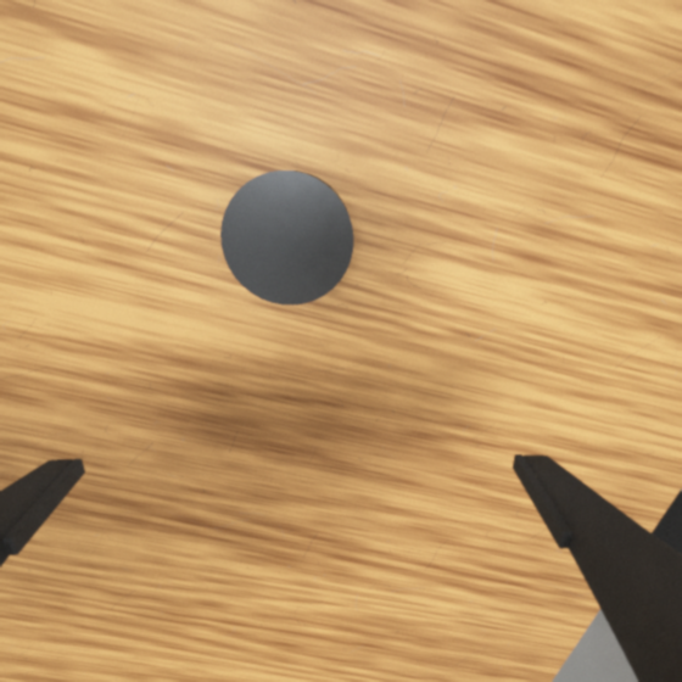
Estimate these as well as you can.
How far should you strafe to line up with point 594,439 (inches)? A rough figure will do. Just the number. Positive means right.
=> +6
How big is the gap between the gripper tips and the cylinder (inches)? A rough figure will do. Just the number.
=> 4
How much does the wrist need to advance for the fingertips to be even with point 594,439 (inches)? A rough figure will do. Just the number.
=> 5
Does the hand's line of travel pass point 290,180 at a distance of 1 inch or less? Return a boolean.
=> false
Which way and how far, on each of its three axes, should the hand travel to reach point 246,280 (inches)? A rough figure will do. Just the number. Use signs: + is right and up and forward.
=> [-1, +1, +4]
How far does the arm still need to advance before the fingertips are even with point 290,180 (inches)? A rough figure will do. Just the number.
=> 4
